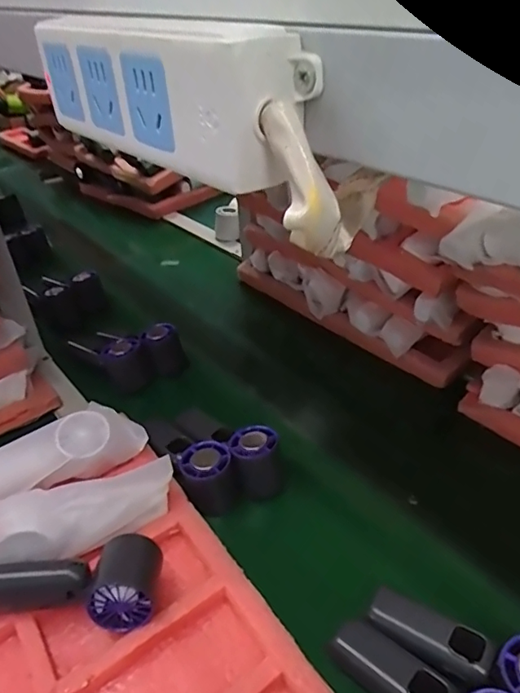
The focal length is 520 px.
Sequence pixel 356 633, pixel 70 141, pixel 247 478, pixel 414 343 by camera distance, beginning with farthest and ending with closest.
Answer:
pixel 70 141
pixel 414 343
pixel 247 478
pixel 356 633

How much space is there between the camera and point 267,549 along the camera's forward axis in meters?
0.629

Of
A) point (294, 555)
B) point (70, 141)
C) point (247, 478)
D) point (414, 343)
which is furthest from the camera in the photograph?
point (70, 141)

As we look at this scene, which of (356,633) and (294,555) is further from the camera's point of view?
(294,555)

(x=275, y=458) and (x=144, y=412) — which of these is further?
(x=144, y=412)

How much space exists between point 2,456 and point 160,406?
9.41 inches

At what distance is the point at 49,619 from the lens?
1.425 feet

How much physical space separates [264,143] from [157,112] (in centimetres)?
5.7

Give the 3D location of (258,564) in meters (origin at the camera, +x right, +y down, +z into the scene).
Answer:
(-0.001, 0.263, 0.626)

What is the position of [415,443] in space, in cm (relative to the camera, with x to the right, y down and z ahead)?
(23.6, 14.7, 79.1)

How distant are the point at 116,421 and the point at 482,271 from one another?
1.376 ft

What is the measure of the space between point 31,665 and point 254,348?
70.0cm

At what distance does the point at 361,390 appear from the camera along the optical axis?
82.8 centimetres

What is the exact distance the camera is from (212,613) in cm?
43.9

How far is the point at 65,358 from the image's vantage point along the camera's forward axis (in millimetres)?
950

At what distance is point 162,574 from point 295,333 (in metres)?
0.630

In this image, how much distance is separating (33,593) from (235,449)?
22.2 centimetres

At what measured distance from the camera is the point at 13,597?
1.384ft

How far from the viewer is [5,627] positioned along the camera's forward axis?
425mm

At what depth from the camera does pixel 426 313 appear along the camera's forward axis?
66.3 cm

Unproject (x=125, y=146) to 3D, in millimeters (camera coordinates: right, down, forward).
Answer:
(-62, -92, 238)

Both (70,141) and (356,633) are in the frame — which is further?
(70,141)

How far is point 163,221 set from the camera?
1297mm
